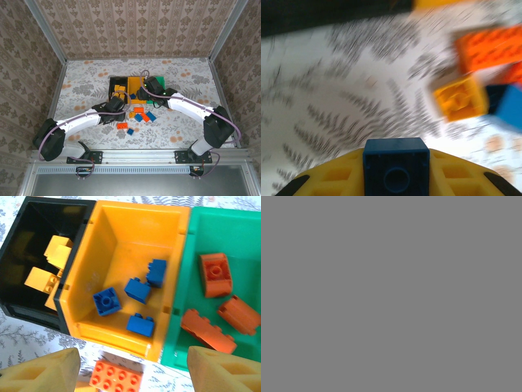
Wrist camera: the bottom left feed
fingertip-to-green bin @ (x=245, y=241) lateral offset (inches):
5.5 to the right
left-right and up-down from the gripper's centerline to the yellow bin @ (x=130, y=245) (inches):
0.1 to the left, then 1.3 up
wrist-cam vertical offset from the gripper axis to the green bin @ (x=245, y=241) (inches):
1.9 up
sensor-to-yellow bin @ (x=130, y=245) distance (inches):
10.5
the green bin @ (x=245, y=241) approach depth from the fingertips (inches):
5.2
